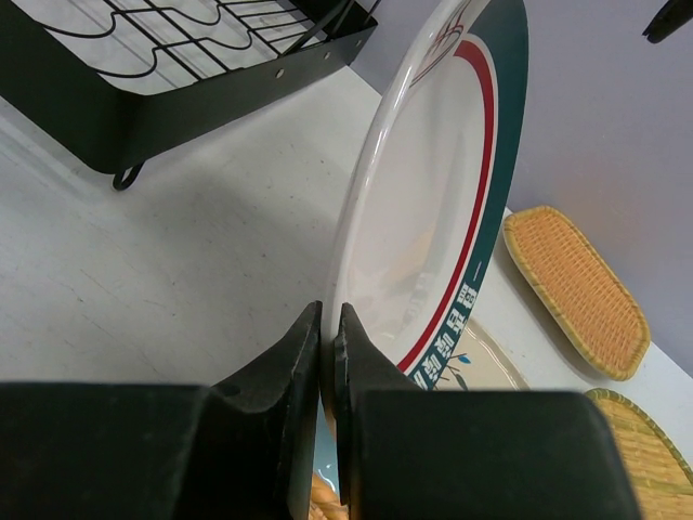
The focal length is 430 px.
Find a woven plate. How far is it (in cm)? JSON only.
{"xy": [580, 291], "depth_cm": 49.1}
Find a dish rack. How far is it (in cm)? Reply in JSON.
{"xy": [121, 91], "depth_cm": 18.0}
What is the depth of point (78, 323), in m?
0.19
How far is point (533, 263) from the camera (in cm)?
45.2
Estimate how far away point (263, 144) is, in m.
0.33
